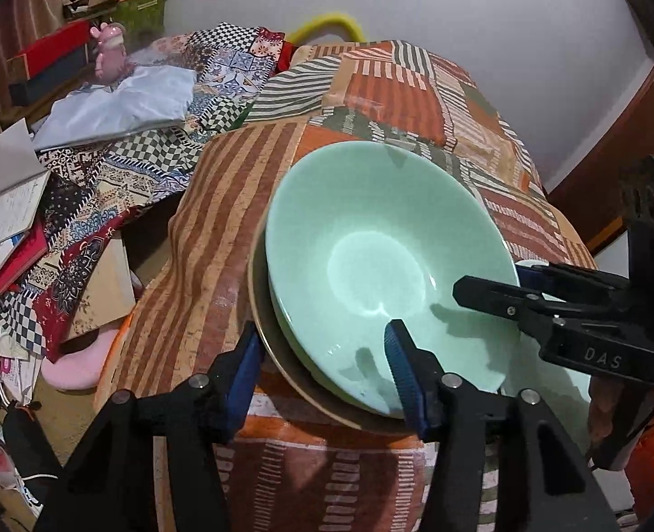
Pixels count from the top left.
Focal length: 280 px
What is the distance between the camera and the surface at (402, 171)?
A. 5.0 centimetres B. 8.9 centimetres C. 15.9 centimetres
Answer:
C
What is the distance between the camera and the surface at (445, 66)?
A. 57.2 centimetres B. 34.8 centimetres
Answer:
A
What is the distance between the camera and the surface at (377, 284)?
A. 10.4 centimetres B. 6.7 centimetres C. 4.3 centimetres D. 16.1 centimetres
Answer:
D
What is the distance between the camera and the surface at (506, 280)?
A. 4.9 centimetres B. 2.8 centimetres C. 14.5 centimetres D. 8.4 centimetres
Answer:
C
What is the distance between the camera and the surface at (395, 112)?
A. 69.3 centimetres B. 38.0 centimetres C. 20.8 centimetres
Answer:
B
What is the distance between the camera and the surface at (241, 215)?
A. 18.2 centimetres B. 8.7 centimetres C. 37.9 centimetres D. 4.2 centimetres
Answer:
A
